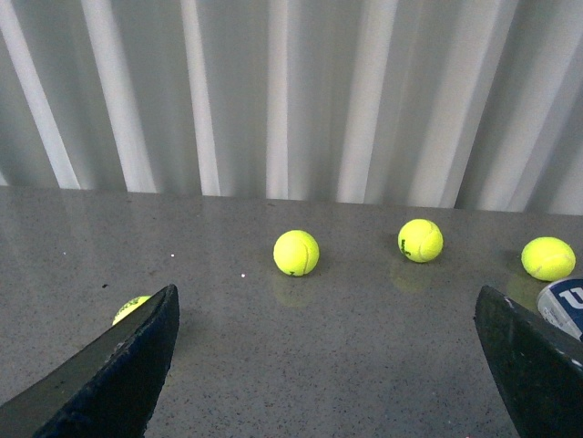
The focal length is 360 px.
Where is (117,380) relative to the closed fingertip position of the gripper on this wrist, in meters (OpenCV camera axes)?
(-0.043, 0.009, -0.031)

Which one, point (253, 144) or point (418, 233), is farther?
point (253, 144)

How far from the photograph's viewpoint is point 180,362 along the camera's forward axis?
0.40 metres

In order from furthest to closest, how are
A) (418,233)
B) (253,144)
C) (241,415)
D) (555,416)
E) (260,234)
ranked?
(253,144)
(260,234)
(418,233)
(241,415)
(555,416)

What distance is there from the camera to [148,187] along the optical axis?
2.529 ft

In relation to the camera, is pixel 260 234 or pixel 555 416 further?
pixel 260 234

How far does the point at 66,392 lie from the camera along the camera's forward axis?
0.06m

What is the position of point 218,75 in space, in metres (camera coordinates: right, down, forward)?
(-0.127, -0.260, 0.633)

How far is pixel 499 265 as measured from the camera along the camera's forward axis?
1.974 ft

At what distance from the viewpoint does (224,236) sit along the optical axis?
0.63m

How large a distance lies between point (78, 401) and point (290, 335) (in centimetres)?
40.3

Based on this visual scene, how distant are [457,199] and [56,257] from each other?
75.4 cm

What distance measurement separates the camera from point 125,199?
2.382 ft

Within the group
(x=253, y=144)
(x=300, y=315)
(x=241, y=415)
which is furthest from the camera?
(x=253, y=144)

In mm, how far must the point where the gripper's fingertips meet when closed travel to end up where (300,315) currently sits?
389

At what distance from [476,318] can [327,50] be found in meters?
0.61

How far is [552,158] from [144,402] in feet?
2.74

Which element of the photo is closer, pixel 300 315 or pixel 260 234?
pixel 300 315

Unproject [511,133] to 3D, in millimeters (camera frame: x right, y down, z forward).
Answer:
(411, -169, 672)

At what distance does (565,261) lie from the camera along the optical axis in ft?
1.71

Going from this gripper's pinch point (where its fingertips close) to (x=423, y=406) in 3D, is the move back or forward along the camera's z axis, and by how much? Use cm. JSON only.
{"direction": "forward", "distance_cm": 27.3}

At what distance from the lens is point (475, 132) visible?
0.67m

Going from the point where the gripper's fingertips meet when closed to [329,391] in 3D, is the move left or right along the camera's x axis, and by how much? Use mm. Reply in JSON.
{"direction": "right", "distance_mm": 32}

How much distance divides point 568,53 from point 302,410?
0.67 metres

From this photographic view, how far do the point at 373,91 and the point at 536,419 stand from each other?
0.63 metres

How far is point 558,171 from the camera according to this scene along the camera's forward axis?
0.70 meters

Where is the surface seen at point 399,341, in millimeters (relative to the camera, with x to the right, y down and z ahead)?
(134, 145, 449)
